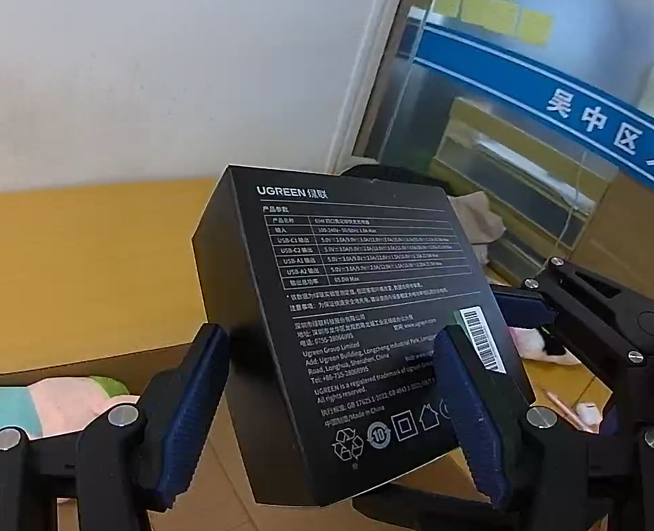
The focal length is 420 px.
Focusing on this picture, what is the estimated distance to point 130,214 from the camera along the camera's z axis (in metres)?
0.680

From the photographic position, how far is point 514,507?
6.3cm

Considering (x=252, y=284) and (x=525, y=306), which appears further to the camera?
(x=525, y=306)

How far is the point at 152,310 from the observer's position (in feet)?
1.717

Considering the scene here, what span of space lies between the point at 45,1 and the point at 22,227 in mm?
366

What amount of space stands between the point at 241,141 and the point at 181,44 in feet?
0.849

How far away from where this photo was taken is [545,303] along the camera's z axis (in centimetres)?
16.9

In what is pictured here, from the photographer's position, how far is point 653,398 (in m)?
0.121

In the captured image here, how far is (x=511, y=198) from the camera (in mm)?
834

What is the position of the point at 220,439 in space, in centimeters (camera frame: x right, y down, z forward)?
(-10.8, 18.0, 39.7)

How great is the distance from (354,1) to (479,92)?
13.55 inches

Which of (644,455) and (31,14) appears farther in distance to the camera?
(31,14)

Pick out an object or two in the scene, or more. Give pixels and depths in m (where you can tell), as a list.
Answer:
- glass partition (613, 58)
- black UGREEN box (352, 333): 0.113 m

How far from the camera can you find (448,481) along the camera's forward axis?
37.6 cm

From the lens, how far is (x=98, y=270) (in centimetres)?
54.7

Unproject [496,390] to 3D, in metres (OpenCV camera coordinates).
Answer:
(0.038, 0.029, 0.086)

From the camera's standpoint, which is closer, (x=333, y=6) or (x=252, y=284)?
(x=252, y=284)

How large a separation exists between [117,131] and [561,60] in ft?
2.840
